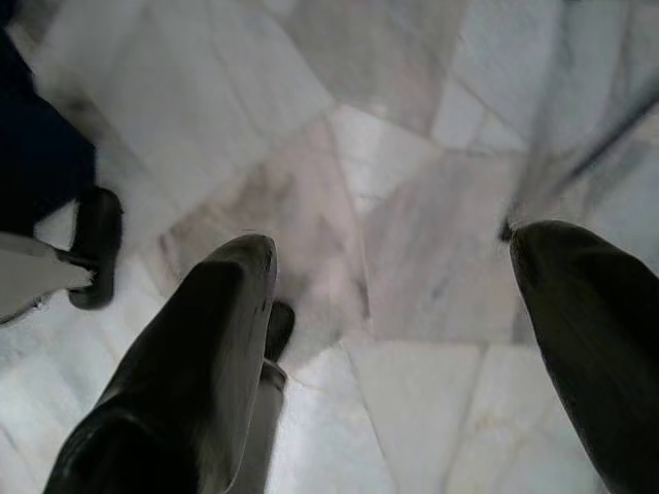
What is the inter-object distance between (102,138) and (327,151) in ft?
1.128

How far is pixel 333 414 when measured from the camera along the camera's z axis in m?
0.668

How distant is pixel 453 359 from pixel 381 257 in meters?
0.203

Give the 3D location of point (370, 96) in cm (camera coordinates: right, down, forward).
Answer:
(6.1, -22.3, 63.3)

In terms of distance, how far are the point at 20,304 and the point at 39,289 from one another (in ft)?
0.081

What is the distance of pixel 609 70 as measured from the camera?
2.081ft

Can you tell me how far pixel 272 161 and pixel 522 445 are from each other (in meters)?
0.615

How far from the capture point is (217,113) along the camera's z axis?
0.630 metres

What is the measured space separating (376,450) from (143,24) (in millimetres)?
757

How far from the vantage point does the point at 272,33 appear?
623 mm

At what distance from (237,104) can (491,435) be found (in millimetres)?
668

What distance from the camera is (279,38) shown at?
624 mm

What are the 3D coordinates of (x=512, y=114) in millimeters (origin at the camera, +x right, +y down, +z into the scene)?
(281, -197, 638)

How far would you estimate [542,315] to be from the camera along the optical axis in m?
0.086

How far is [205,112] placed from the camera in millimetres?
630

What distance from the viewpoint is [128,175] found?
634mm

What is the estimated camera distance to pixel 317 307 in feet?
2.143

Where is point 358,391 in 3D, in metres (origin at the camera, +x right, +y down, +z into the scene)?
(0.046, 0.240, 0.666)
